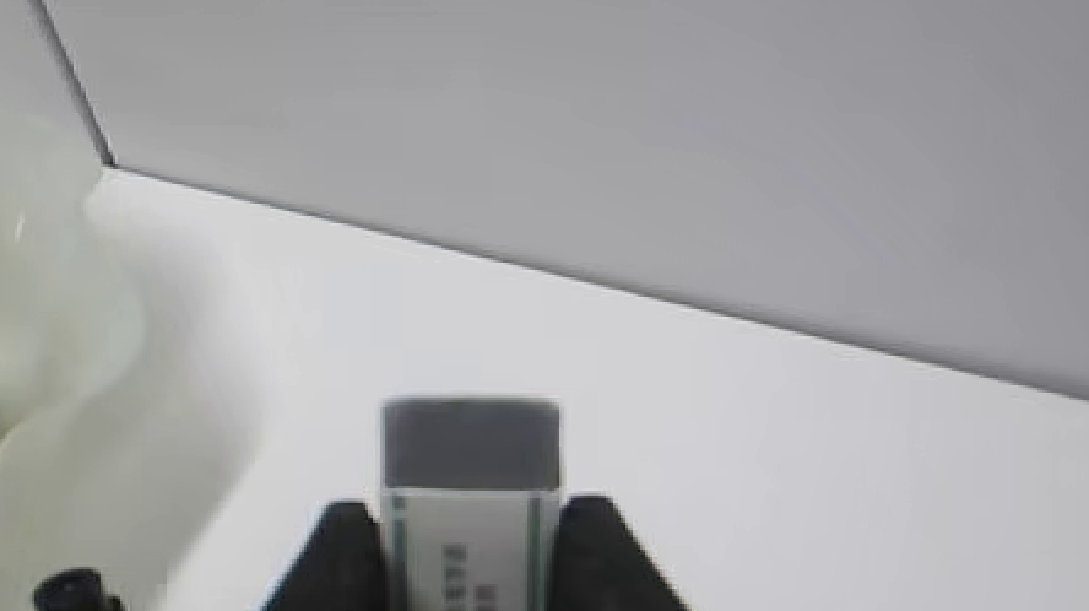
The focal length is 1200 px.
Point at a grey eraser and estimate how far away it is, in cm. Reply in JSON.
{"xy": [445, 442], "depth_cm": 10.4}
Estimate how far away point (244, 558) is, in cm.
27.9
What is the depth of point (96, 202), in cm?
37.8
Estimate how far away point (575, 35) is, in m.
0.269
